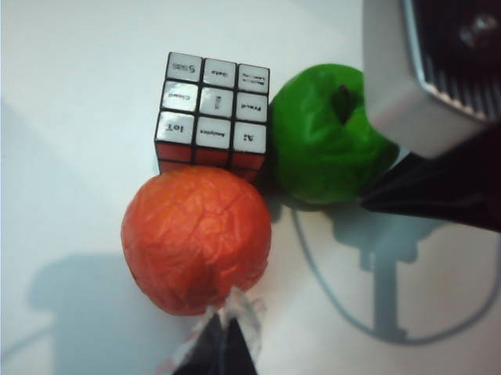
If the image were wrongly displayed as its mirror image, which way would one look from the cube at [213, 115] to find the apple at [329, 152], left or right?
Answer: left
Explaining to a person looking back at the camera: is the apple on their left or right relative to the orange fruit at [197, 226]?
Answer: left
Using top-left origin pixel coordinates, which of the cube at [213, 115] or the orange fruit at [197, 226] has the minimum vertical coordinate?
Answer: the cube
